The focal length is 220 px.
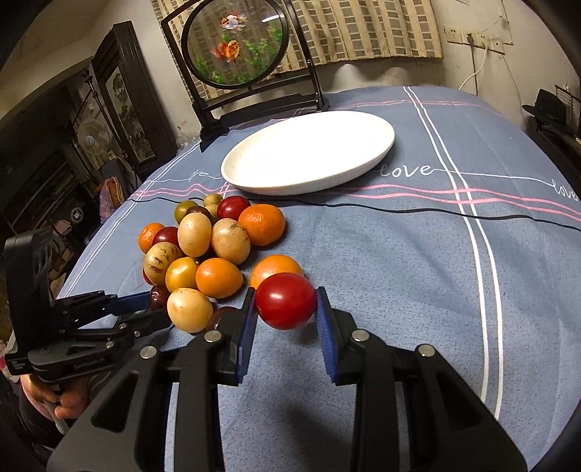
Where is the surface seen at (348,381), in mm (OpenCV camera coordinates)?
(21, 51, 65)

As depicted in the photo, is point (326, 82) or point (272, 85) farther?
point (326, 82)

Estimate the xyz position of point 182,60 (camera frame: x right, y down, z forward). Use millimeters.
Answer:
(-298, -501, 429)

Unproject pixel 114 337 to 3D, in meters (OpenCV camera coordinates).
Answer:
(-0.128, 0.074, 0.115)

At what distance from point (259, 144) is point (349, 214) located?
250 mm

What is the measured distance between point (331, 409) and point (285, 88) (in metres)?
1.309

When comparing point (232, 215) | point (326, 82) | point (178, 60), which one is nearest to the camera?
point (232, 215)

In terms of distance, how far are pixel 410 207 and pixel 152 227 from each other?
0.302 metres

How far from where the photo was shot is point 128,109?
1.196m

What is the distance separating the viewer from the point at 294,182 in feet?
0.706

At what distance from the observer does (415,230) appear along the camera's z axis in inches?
6.55

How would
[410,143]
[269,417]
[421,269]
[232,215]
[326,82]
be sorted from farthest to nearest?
1. [326,82]
2. [410,143]
3. [232,215]
4. [421,269]
5. [269,417]

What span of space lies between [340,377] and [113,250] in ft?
1.459

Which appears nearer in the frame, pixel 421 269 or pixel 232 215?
pixel 421 269

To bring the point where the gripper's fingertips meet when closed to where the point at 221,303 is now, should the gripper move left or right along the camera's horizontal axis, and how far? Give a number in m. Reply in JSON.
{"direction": "left", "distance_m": 0.058}

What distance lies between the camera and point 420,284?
0.443 ft

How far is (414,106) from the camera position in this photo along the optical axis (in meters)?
0.340

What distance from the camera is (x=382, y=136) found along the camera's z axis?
26.9 centimetres

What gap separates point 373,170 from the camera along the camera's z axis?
0.808ft

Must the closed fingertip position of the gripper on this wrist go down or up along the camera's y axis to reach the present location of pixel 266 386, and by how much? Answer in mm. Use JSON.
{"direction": "down", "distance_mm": 59}

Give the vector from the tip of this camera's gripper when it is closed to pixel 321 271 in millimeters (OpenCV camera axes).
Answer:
(26, -10, 43)

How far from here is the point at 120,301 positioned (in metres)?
0.170

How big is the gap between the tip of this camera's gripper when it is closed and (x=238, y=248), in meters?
0.076

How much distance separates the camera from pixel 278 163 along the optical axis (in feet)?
1.063

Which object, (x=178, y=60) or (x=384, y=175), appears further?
(x=178, y=60)

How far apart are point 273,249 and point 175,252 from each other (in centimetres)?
9.7

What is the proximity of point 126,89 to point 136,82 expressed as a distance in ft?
0.418
